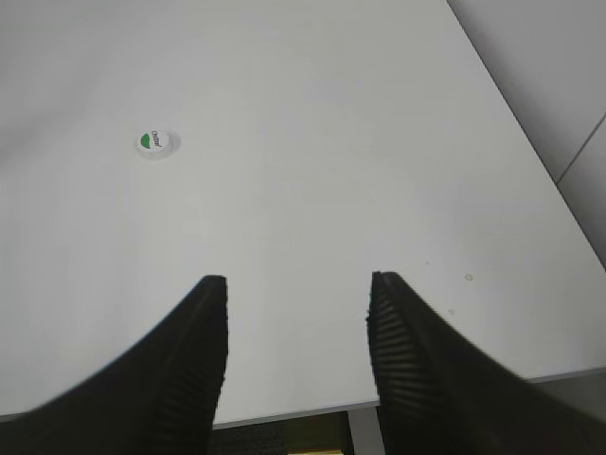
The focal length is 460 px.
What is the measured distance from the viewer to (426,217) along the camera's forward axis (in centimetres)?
41.5

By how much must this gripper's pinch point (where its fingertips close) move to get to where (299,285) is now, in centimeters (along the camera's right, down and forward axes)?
(-0.3, 3.6, 25.3)

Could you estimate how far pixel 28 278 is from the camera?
371mm

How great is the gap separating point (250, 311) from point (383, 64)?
1.076 ft

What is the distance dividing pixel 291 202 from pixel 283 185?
0.069ft

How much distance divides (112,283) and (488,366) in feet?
1.138

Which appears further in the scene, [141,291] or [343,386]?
[141,291]

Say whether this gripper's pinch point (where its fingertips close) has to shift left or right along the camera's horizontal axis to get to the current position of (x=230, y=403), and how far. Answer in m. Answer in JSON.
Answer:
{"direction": "left", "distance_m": 0.050}

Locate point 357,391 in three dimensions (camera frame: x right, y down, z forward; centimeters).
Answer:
(3.7, 12.8, 32.8)

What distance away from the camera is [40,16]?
22.57 inches

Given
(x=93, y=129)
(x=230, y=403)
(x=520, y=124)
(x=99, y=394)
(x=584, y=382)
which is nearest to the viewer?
(x=99, y=394)

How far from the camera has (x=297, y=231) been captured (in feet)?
1.323

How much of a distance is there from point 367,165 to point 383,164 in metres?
0.016

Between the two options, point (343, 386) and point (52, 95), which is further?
point (52, 95)

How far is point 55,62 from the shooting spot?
523 millimetres

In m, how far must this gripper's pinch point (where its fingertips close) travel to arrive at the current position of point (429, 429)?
0.051

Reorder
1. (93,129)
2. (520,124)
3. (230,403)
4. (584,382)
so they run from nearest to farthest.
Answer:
(230,403) < (584,382) < (93,129) < (520,124)

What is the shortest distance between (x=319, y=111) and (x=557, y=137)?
24.0 centimetres

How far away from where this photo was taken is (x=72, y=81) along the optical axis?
50.5 centimetres

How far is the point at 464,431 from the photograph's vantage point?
60 mm

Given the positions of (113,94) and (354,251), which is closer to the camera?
(354,251)

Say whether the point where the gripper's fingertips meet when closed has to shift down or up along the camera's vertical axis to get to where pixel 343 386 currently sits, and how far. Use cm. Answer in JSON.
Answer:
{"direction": "down", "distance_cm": 10.0}

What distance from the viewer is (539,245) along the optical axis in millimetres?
401

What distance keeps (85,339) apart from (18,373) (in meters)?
0.047

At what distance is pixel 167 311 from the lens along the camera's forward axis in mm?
359

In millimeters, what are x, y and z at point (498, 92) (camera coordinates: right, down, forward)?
(210, -128, 510)

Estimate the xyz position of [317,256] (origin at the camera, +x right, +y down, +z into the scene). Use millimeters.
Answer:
(10, 39, 390)
